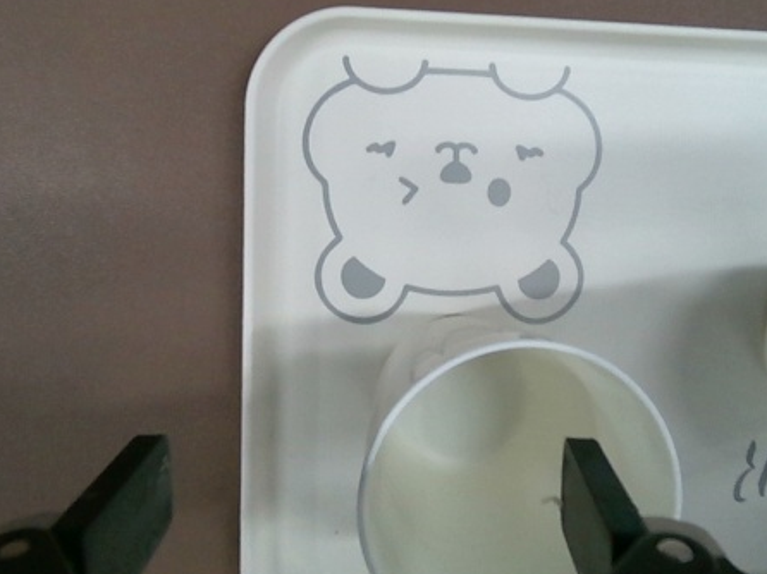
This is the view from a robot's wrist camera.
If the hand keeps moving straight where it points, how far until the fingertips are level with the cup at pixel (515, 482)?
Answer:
2.0 inches
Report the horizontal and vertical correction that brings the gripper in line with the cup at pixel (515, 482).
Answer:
1.8 inches to the right, 1.1 inches down
